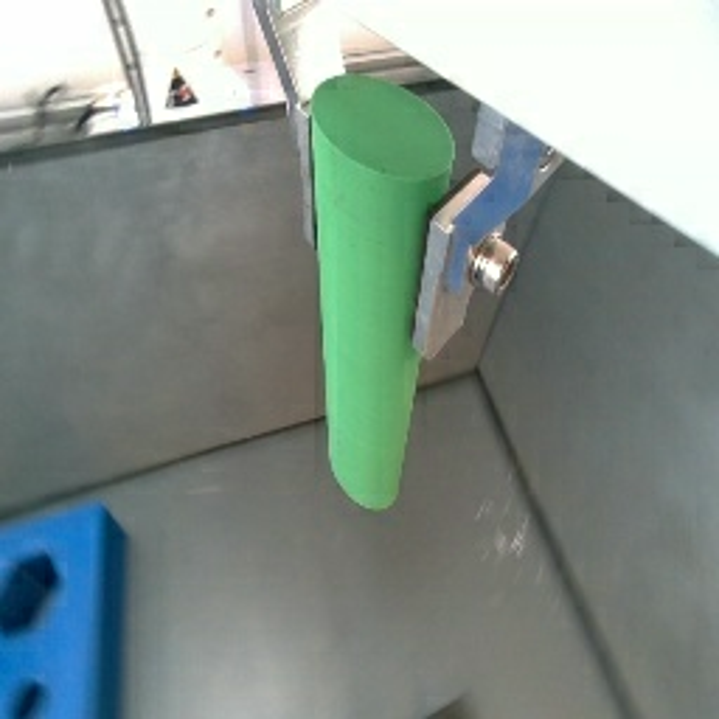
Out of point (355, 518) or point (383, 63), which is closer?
point (355, 518)

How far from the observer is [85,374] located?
373mm

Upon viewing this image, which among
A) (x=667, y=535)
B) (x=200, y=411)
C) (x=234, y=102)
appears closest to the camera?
(x=667, y=535)

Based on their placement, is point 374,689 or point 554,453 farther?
point 554,453

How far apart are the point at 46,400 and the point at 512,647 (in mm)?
409

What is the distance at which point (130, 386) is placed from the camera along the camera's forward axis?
382mm

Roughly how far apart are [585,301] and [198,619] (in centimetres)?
38.6

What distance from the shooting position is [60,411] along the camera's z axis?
0.372 metres

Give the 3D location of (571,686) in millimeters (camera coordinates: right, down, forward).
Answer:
(165, 182, 326)

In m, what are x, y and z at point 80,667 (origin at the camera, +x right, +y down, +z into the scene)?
(-0.174, 0.147, 0.280)

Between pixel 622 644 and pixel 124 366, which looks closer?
pixel 622 644

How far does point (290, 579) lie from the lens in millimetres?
358

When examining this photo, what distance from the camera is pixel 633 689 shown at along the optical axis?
0.312 metres

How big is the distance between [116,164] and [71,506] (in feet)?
0.738

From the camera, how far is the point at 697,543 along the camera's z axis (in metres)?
0.306

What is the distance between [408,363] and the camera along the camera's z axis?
167 millimetres

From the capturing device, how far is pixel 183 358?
1.276 feet

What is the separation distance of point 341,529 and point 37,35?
779 mm

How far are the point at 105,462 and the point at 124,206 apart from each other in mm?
167

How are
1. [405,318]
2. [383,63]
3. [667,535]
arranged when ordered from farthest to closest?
[383,63], [667,535], [405,318]

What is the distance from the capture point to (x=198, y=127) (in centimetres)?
37.5

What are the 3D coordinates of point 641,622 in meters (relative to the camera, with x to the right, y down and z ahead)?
(0.211, 0.141, 0.316)

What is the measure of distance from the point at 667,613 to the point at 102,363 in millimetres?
461
